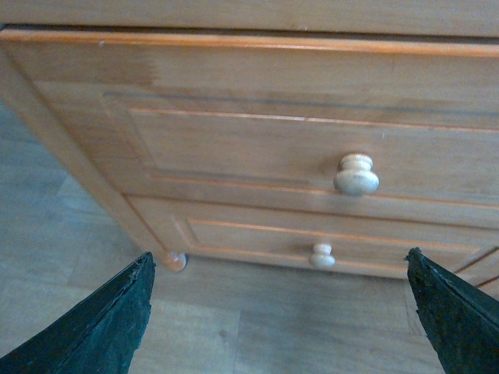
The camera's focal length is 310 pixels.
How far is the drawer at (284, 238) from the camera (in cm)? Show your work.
True size ≈ 32.1 cm
Endpoints: (148, 226), (474, 256)
Apparent size = √((474 − 148)² + (256 − 226)²) = 327 px
Depth = focal length × true size ÷ apparent size = 310 × 32.1 ÷ 327 = 30.4 cm
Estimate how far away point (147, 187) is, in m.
0.26
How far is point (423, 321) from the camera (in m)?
0.09
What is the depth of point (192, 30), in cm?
13.6
